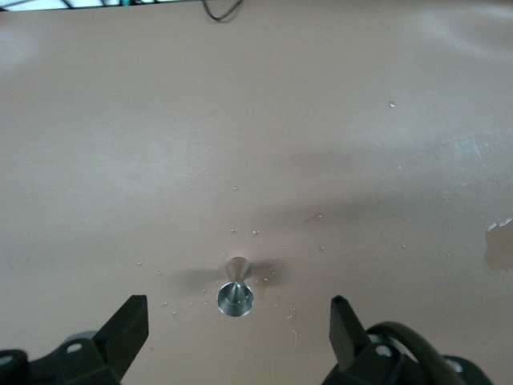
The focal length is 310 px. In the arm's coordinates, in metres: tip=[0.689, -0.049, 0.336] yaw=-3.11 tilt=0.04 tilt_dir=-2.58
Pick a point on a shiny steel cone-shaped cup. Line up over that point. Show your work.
Shiny steel cone-shaped cup: pixel (236, 300)
Spot straight below the gripper: (245, 220)
Offset right in the picture ≈ -0.014 m
Offset up in the picture ≈ -0.094 m
Picture right, in the arm's axes = (cos(yaw), sin(yaw)) = (cos(-3.11), sin(-3.11)) = (-1.000, -0.032)
Picture up, in the arm's axes = (-sin(yaw), cos(yaw)) = (0.032, -1.000)
Move = offset right × picture right + offset up × picture up = -0.014 × (-1.000, -0.032) + (-0.094) × (0.032, -1.000) = (0.011, 0.094) m
Target = tip + move = (0.689, -0.049) + (0.011, 0.094) = (0.700, 0.045) m
Length of the move = √(0.011² + 0.094²) = 0.095 m
Lined up already (within 0.02 m)? 0.095 ≥ 0.02, so no
